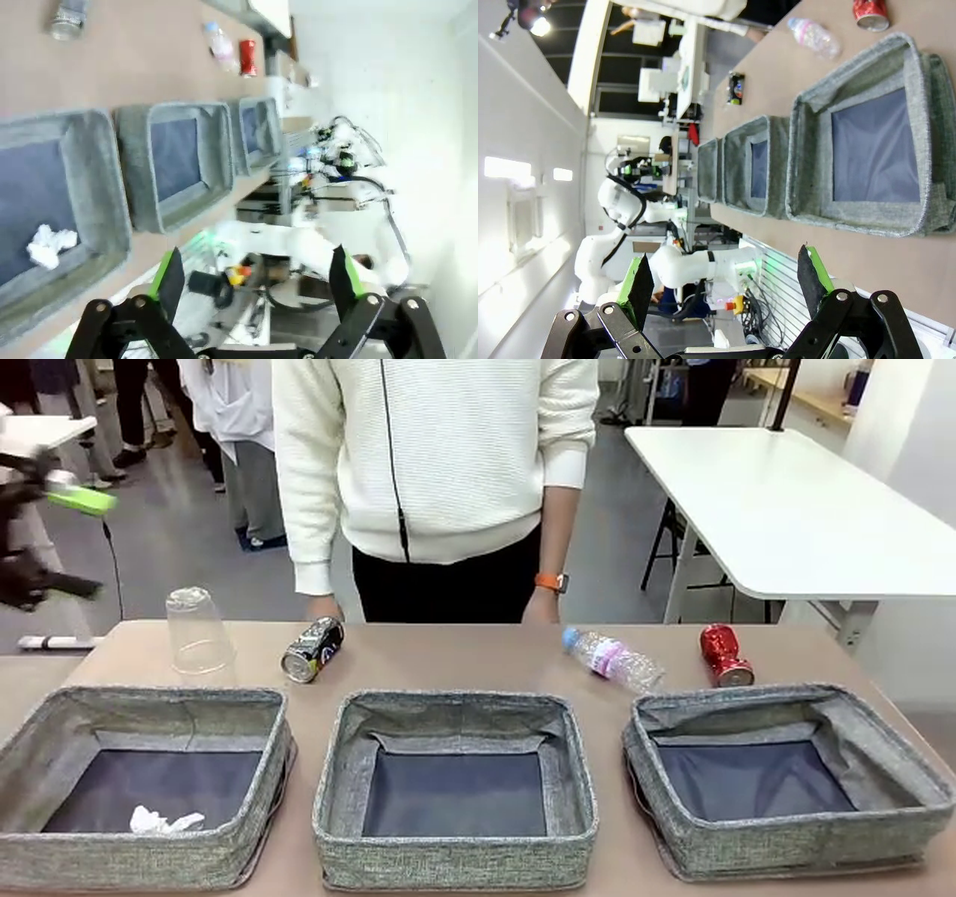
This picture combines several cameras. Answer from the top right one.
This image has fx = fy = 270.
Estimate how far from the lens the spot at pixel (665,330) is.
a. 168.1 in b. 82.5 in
a. 168.1 in
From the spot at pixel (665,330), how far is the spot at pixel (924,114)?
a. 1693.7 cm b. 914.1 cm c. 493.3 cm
c. 493.3 cm
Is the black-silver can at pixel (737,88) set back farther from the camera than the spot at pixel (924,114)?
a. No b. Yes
b. Yes
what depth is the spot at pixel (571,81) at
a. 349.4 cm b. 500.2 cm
b. 500.2 cm
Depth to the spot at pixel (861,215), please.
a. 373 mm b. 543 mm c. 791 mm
a. 373 mm
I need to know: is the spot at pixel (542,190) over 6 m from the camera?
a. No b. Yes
a. No
